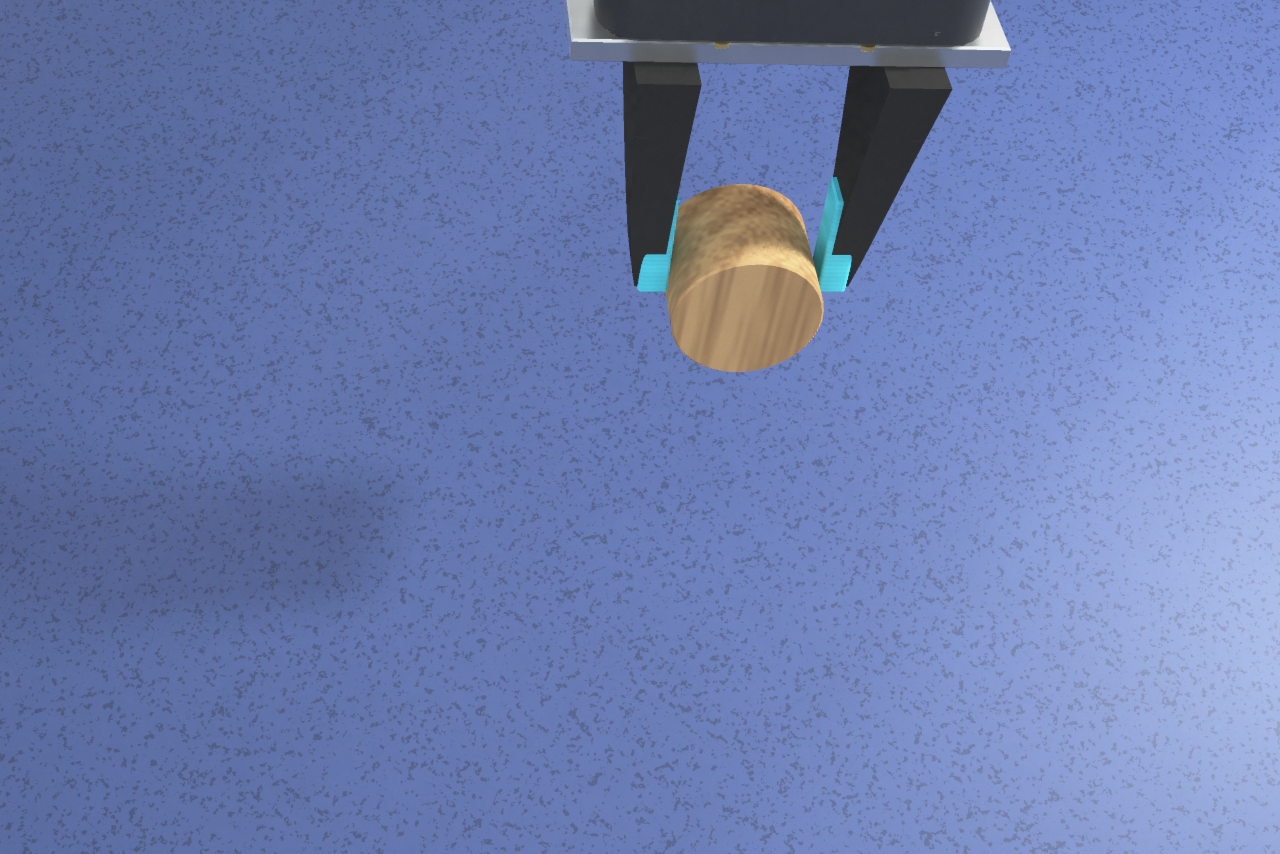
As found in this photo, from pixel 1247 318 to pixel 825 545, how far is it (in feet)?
0.569

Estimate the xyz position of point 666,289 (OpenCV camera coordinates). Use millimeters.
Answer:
(7, -36, 445)

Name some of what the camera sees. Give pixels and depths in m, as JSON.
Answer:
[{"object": "cylinder", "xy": [742, 279], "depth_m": 0.430}]

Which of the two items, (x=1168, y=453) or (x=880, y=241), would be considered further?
(x=880, y=241)

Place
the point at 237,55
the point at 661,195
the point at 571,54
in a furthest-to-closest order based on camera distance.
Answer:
1. the point at 237,55
2. the point at 661,195
3. the point at 571,54

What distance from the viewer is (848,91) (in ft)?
1.386

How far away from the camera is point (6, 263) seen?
1.896 feet

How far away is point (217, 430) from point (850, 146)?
0.239m

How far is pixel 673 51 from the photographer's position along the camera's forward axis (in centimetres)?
38.1

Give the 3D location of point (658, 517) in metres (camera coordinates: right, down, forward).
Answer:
(0.006, 0.029, 0.535)

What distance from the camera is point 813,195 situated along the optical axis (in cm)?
60.0

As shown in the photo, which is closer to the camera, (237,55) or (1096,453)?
(1096,453)

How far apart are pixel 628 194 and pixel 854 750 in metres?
0.184

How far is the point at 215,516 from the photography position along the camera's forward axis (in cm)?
53.2

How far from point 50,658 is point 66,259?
148mm

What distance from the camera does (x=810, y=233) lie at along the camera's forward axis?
23.28 inches

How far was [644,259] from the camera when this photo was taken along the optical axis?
17.16 inches

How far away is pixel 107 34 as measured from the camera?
630mm
